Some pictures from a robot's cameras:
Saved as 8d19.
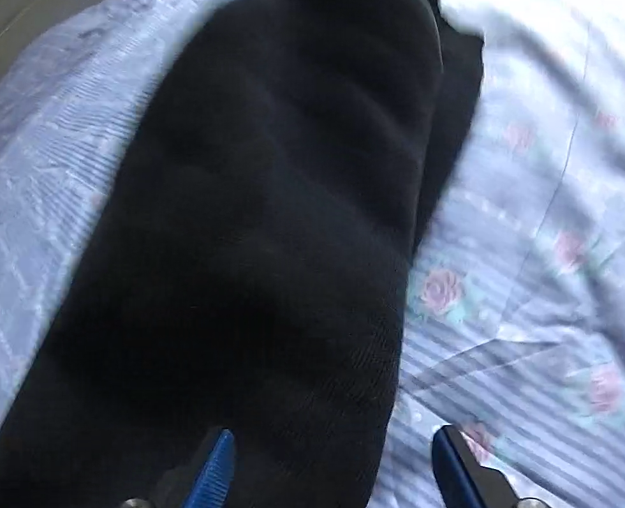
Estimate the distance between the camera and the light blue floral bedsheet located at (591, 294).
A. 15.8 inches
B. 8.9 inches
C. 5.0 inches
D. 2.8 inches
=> C
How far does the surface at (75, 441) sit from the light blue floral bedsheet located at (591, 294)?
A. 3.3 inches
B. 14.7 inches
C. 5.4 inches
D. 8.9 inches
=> D
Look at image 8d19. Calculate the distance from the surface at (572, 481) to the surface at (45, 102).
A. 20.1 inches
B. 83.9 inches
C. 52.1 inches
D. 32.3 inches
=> D
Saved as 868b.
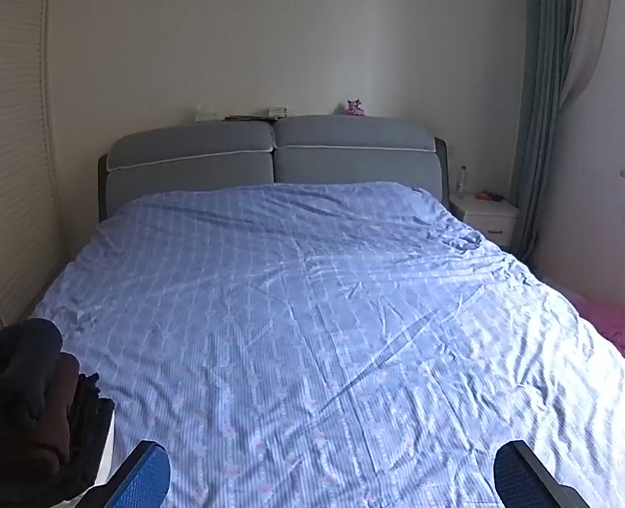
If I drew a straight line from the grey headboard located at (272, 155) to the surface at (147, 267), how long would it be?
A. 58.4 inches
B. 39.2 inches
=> B
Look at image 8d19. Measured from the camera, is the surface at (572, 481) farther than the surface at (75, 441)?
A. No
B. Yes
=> A
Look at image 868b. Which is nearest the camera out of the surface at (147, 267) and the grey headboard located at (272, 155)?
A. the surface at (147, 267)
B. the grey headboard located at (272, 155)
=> A
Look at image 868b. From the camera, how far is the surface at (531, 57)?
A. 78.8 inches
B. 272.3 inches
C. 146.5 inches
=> A
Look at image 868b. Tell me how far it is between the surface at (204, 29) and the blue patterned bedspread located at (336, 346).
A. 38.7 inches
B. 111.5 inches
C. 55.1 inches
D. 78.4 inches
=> D
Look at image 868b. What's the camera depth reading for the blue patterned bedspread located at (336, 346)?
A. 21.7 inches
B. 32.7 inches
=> B
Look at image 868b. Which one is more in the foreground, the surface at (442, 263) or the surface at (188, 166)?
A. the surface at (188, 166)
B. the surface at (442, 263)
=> B
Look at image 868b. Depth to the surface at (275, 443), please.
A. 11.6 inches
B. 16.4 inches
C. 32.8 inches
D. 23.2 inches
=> D
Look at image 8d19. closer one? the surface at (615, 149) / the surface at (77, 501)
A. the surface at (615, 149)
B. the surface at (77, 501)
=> B
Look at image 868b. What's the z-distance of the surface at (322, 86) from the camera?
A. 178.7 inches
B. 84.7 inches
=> B
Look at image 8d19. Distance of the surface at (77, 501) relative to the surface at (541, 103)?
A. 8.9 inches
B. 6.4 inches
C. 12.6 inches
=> C
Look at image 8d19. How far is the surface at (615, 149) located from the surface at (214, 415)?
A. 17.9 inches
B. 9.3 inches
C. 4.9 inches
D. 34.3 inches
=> B
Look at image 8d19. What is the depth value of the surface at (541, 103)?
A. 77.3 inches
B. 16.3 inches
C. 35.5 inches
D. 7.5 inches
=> D
